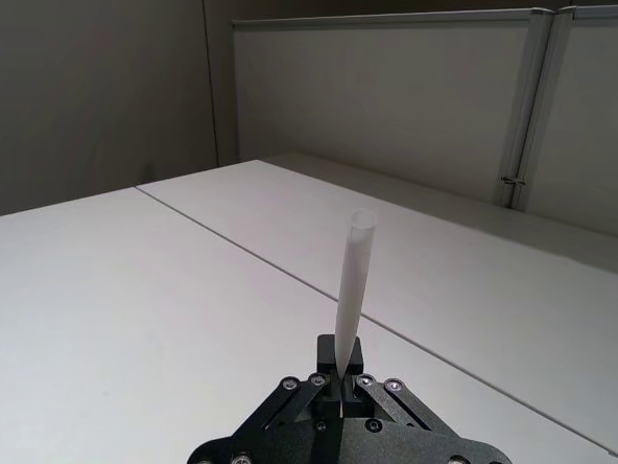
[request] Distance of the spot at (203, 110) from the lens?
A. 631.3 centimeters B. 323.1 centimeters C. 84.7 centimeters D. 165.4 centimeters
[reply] D.
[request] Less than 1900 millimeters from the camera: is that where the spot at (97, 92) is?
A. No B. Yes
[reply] B.
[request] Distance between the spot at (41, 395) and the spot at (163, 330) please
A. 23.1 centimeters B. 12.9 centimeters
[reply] B.
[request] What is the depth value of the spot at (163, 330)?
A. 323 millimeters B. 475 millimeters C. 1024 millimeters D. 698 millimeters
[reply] B.
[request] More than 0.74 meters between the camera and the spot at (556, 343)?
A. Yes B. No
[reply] B.
